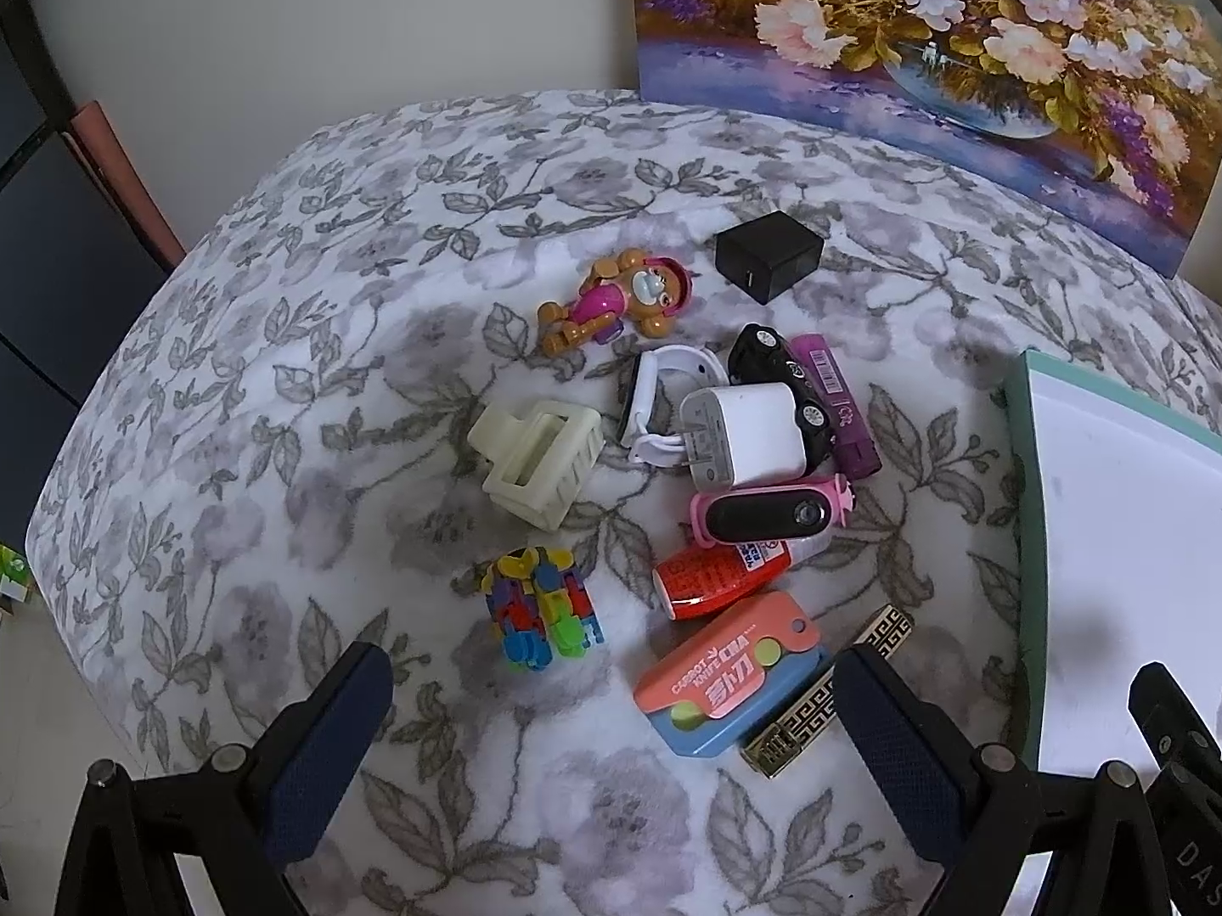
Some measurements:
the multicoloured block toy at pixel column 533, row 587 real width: 36 millimetres
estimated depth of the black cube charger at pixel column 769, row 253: 248 millimetres
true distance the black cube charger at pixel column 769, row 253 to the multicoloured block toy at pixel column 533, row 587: 208 millimetres
